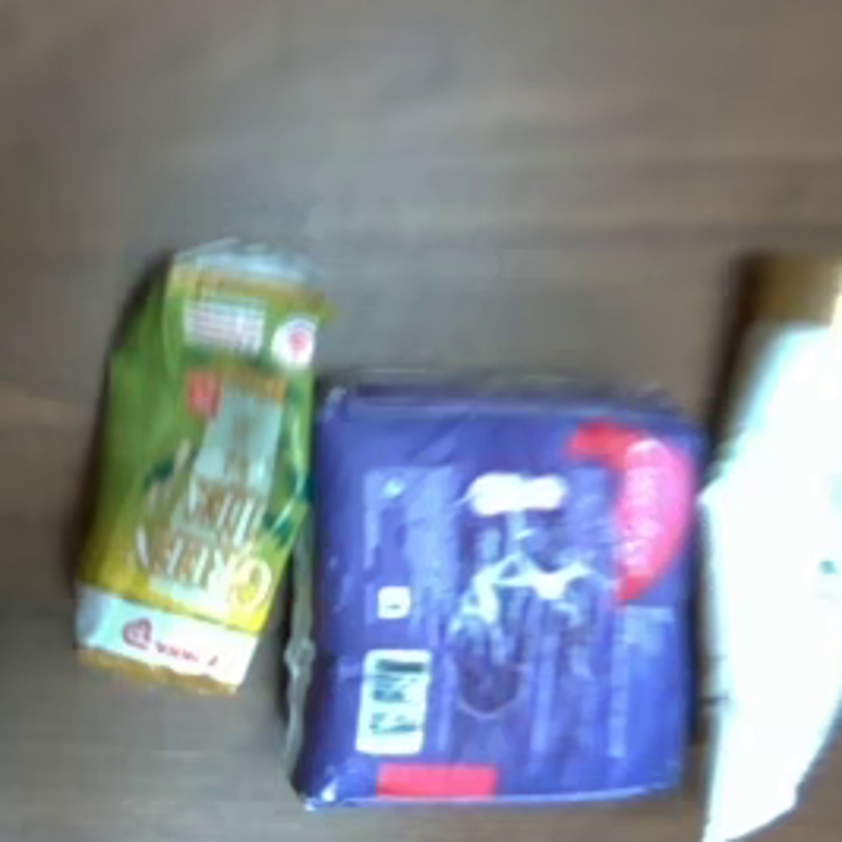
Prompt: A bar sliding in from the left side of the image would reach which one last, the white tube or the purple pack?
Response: the white tube

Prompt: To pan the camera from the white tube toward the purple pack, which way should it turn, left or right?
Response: left

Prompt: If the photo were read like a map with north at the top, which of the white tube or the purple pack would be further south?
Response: the purple pack

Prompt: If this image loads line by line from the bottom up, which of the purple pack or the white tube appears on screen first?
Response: the purple pack

